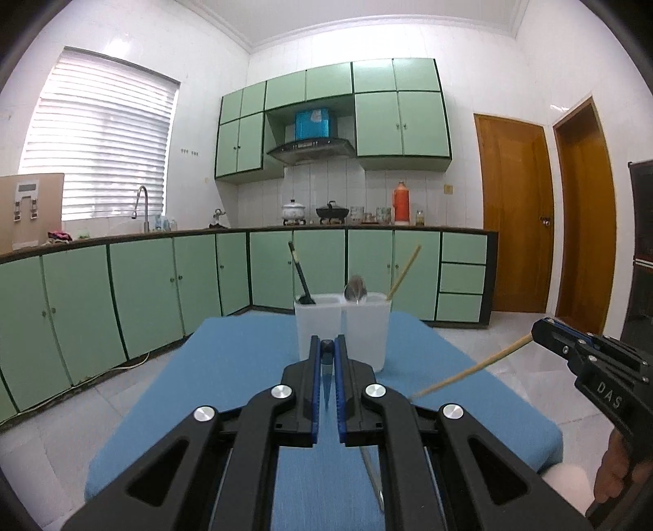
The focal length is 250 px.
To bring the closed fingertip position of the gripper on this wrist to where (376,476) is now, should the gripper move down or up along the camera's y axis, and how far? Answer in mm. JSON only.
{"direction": "down", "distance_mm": 162}

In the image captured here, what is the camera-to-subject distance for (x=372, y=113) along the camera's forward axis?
1.778 metres

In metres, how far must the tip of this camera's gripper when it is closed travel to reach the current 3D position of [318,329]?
0.245

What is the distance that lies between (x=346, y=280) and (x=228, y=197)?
1758 millimetres

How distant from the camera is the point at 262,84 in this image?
202.1 cm

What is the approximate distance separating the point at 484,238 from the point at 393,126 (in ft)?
3.814

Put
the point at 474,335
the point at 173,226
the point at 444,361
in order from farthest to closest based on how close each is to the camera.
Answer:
1. the point at 173,226
2. the point at 474,335
3. the point at 444,361

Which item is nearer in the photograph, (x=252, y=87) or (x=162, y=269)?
(x=162, y=269)

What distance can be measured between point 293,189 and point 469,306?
2.097 metres

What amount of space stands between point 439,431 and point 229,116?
9.978 ft

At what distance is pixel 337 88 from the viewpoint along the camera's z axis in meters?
1.811

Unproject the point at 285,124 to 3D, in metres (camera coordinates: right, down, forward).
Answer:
(-0.466, -1.748, 2.437)

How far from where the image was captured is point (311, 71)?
6.047 ft

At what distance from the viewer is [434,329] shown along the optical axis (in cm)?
183.0

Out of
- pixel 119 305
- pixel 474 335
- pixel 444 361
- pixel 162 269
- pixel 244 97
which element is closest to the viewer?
pixel 444 361

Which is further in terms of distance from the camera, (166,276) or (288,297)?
(288,297)

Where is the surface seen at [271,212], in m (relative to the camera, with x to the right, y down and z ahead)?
(-0.623, -0.743, 2.734)

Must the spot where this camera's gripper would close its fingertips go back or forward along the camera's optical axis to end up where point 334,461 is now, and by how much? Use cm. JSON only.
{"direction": "forward", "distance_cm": 8.4}

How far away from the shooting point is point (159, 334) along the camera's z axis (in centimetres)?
133.8

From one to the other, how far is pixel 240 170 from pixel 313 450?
2.567 m

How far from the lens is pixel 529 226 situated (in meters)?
1.874

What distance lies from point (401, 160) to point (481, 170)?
88.3 centimetres

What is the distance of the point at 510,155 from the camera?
1794mm

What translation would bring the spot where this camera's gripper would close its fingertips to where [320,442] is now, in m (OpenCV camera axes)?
(-0.006, 0.155, 0.114)

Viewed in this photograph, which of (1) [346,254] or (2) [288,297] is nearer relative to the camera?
(1) [346,254]

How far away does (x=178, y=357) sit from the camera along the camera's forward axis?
0.414 meters

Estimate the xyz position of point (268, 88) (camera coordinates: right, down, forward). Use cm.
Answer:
(-60.2, -197.3, 201.1)
